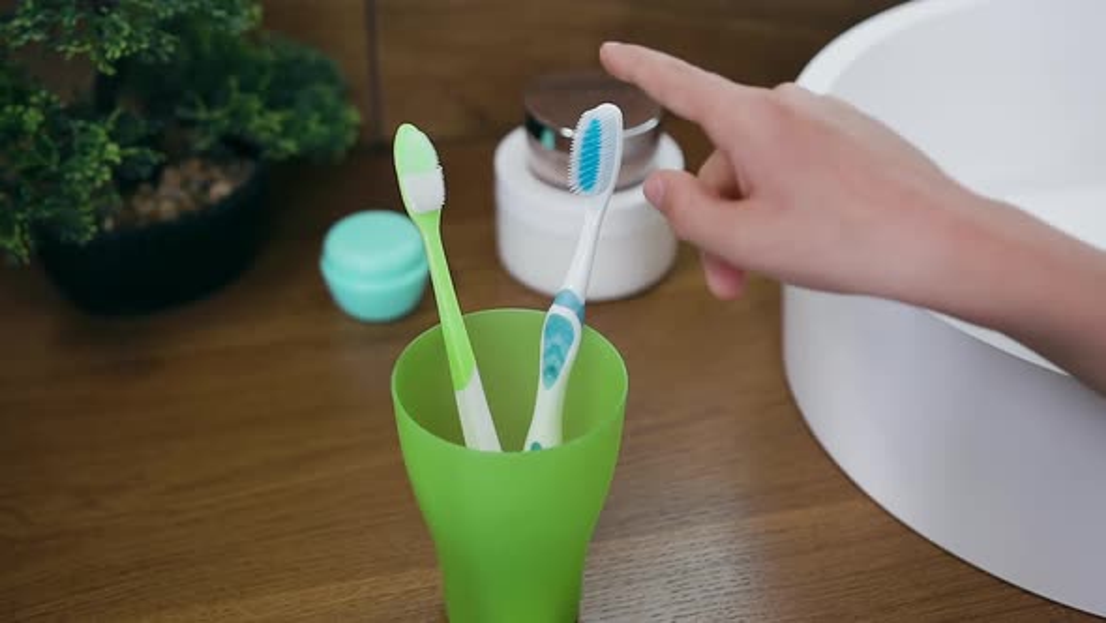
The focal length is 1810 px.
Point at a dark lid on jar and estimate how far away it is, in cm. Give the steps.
Location: (567, 111)
Opposite edges: (527, 117), (660, 130)
Size in pixels = sqrt((660 - 527)^2 + (130 - 117)^2) = 134 px
Real size: about 6.1 cm
Distance = focal length * real size / size in pixels = 1810 * 6.1 / 134 = 82.4 cm
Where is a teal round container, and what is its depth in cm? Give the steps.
Location: (375, 265)
Opposite edges: (358, 212), (390, 319)
Size in pixels = sqrt((390 - 358)^2 + (319 - 212)^2) = 112 px
Real size: about 5.0 cm
Distance = focal length * real size / size in pixels = 1810 * 5.0 / 112 = 80.8 cm
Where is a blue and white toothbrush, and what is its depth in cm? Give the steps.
Location: (572, 295)
Opposite edges: (538, 449), (606, 104)
Size in pixels = sqrt((606 - 538)^2 + (449 - 104)^2) = 352 px
Real size: about 12.1 cm
Distance = focal length * real size / size in pixels = 1810 * 12.1 / 352 = 62.2 cm
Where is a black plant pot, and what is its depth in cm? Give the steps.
Location: (162, 256)
Opposite edges: (59, 288), (267, 222)
Size in pixels = sqrt((267 - 59)^2 + (288 - 222)^2) = 218 px
Real size: about 9.8 cm
Distance = focal length * real size / size in pixels = 1810 * 9.8 / 218 = 81.4 cm
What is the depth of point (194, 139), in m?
0.83
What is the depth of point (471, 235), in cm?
89.0
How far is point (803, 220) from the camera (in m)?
0.57
